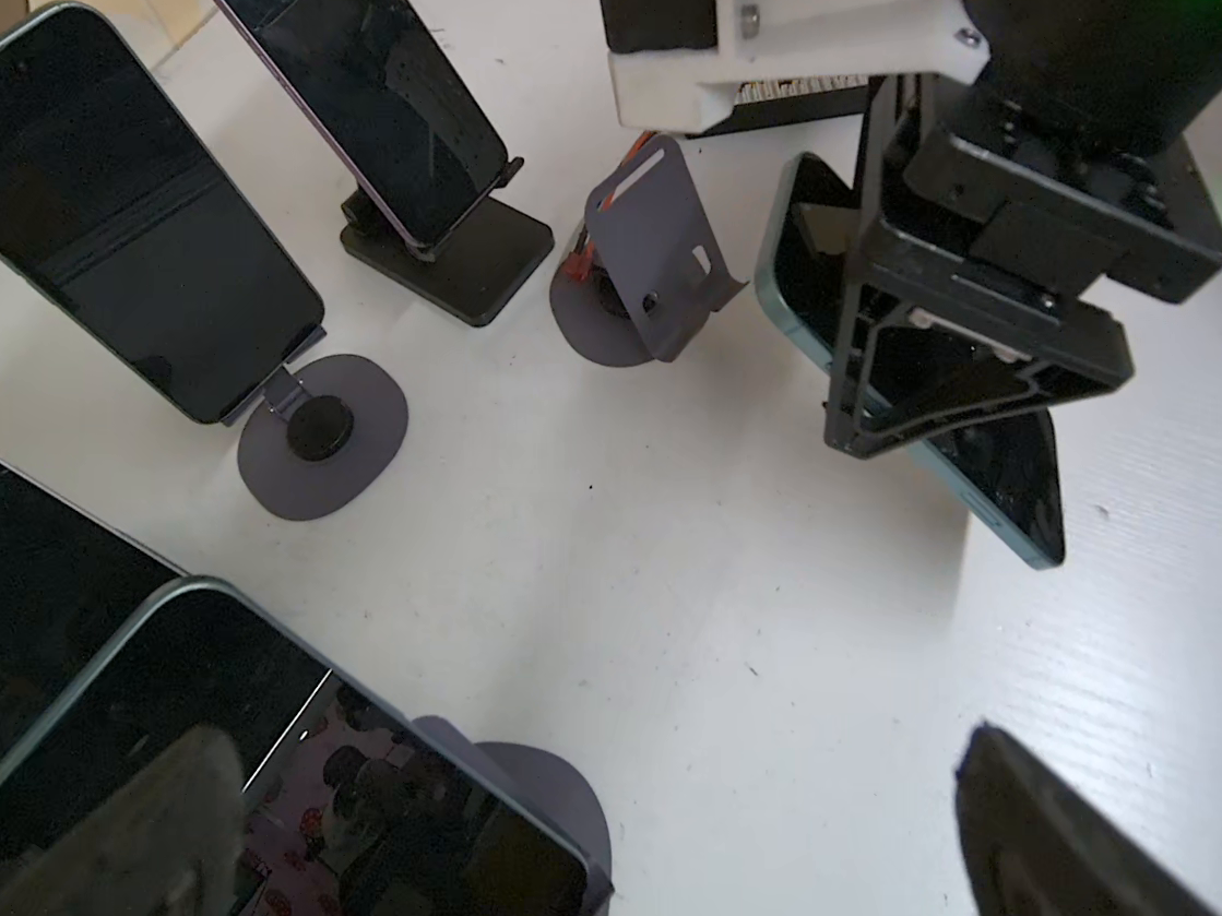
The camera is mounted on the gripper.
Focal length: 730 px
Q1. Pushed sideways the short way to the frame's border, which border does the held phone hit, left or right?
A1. right

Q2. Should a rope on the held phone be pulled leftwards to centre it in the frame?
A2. yes

